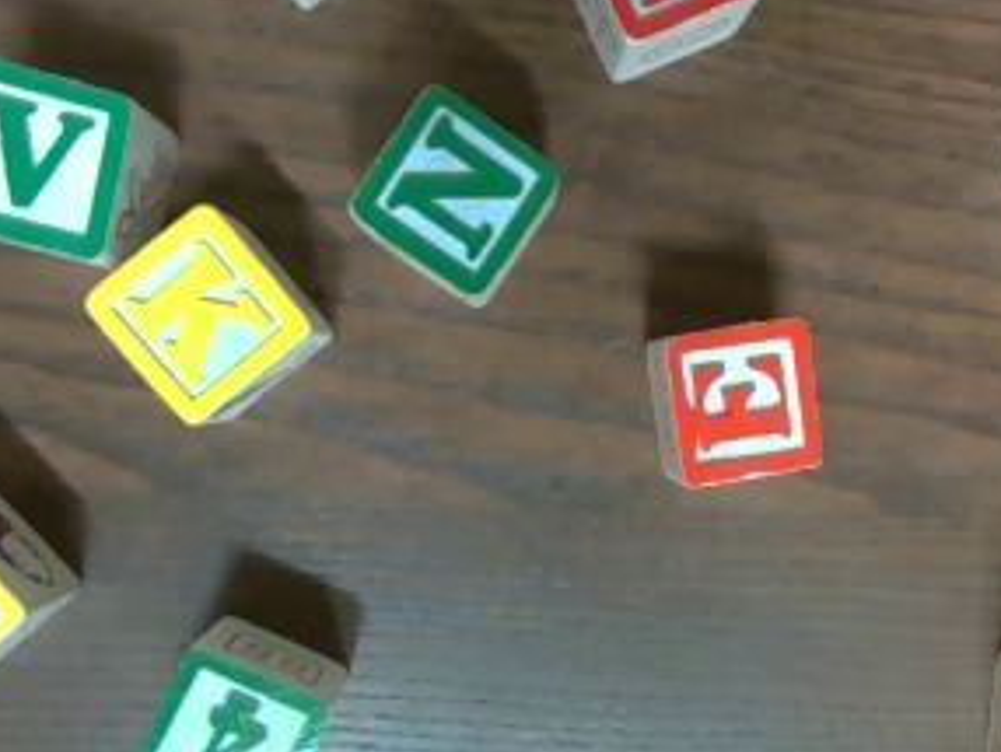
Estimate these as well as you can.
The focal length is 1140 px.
Edge to edge, the red-lettered cube at <736, 372> spans 3 cm.
